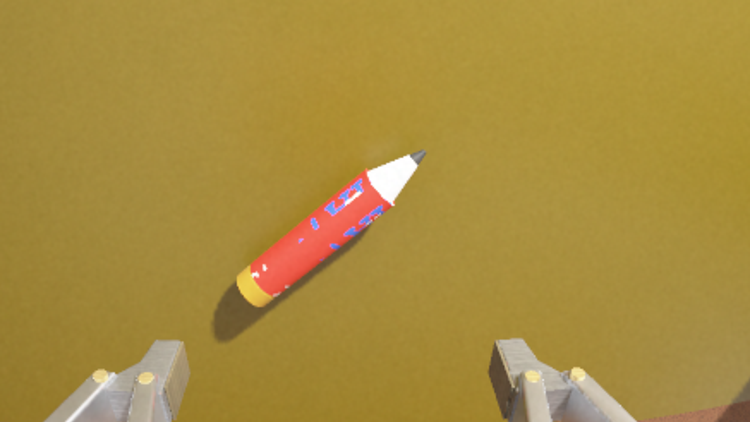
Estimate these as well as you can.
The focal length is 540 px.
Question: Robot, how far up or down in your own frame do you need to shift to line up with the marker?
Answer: up: 1.0 in

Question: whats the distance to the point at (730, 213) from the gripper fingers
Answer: 8.1 in

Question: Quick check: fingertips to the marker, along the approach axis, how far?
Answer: 1.7 in

